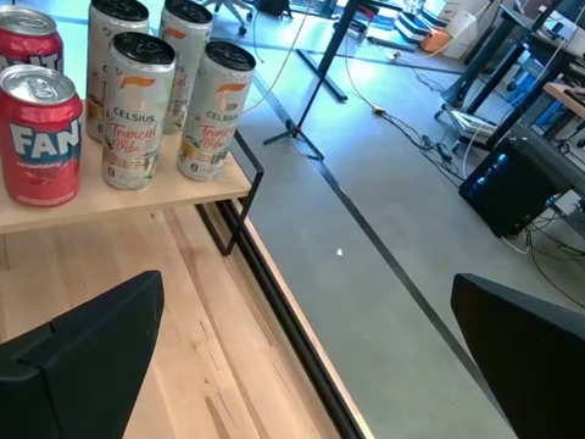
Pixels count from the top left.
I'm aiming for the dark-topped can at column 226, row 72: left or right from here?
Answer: left
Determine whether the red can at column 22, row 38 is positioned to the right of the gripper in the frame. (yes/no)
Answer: No.
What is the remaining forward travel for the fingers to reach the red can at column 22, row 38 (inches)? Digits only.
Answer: 11.7
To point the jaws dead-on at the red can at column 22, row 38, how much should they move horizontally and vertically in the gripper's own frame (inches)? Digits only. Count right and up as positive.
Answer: (-9.8, 3.4)
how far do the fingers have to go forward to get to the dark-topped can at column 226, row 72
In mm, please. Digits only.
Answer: 319
